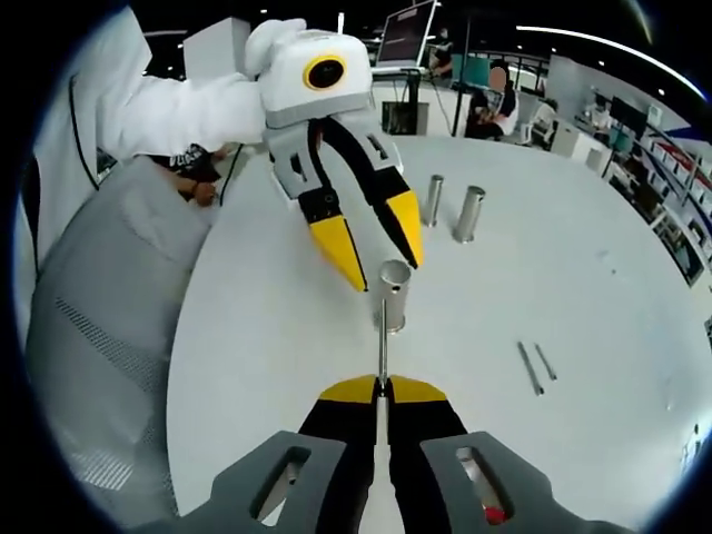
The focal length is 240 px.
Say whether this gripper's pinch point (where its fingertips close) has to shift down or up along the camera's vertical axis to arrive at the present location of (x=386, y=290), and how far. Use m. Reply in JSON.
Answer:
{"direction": "up", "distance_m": 0.050}

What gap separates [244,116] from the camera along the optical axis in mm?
159

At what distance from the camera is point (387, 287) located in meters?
0.14

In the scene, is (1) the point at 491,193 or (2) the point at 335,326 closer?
(2) the point at 335,326

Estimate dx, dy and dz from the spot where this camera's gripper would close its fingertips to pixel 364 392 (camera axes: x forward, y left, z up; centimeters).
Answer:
(-3.3, 0.7, 1.0)

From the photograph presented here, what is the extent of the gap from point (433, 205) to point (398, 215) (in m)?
0.12

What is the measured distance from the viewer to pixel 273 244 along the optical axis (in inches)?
9.91

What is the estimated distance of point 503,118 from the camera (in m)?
1.55

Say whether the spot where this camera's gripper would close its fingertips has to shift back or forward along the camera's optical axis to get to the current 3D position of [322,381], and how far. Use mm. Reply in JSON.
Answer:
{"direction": "forward", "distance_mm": 31}

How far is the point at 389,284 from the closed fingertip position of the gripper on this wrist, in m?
0.06

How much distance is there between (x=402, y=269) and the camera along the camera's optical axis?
0.465 ft

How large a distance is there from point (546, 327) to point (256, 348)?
26.3cm

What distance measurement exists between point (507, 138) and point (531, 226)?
7.566 ft

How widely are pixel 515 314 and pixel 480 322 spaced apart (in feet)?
0.14

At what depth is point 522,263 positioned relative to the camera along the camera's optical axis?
23.1cm

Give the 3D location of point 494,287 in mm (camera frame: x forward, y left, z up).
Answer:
(209, -121, -15)

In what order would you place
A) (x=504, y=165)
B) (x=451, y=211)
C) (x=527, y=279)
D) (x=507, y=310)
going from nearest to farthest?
(x=507, y=310), (x=527, y=279), (x=451, y=211), (x=504, y=165)

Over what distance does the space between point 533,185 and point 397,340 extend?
0.42m

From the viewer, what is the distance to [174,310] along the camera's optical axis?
20.7 cm

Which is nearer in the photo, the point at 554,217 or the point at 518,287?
the point at 518,287

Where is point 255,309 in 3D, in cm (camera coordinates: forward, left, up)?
(19.5, 10.5, -3.4)

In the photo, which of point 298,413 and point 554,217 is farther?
point 554,217

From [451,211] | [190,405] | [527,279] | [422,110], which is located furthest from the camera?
[422,110]

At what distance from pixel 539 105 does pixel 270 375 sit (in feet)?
10.44

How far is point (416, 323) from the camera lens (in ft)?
0.62

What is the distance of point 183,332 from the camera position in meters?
0.17

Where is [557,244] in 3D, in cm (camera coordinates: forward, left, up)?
(25.4, -26.2, 3.9)
